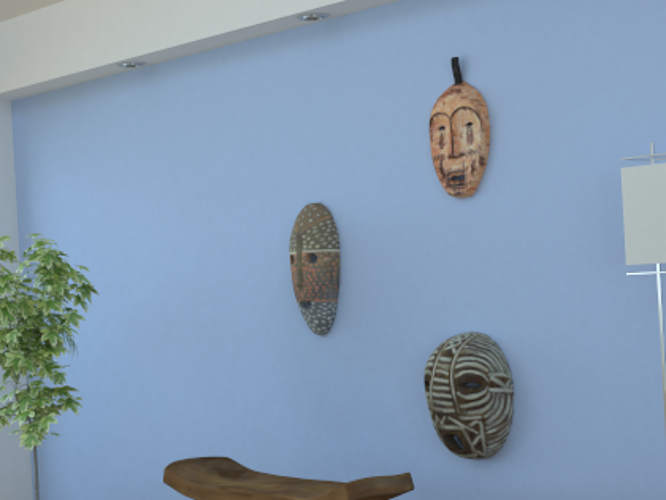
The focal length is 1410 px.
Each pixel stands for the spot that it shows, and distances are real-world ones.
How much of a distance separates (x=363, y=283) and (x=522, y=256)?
2.57ft

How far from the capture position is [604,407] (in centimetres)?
476

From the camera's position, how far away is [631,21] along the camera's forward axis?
4663 millimetres

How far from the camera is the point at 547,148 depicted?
4.91 metres

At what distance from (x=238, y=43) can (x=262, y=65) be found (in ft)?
0.61

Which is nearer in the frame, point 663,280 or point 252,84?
point 663,280

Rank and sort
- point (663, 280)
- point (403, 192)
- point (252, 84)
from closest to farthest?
point (663, 280)
point (403, 192)
point (252, 84)

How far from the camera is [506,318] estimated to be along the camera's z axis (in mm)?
5051

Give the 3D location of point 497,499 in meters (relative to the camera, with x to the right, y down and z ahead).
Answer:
(0.59, 0.90, 5.09)

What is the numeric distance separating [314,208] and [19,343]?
1292 millimetres

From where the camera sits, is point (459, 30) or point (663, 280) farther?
point (459, 30)

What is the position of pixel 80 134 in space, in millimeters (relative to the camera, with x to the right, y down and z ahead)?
(-1249, -571, 6904)

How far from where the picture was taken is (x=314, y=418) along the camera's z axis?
576 centimetres

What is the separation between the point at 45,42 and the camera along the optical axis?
6747 millimetres

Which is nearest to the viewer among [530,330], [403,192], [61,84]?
[530,330]

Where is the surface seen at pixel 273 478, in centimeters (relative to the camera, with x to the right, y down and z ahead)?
(-22, 85, 518)

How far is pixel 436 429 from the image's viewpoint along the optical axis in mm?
5113

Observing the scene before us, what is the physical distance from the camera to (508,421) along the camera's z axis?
503 centimetres

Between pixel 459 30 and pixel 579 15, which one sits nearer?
pixel 579 15

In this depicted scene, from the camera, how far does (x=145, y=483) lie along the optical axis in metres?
6.60

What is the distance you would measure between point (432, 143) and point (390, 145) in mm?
242

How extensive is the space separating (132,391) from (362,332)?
1.57 meters

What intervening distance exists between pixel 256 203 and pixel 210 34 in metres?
0.74
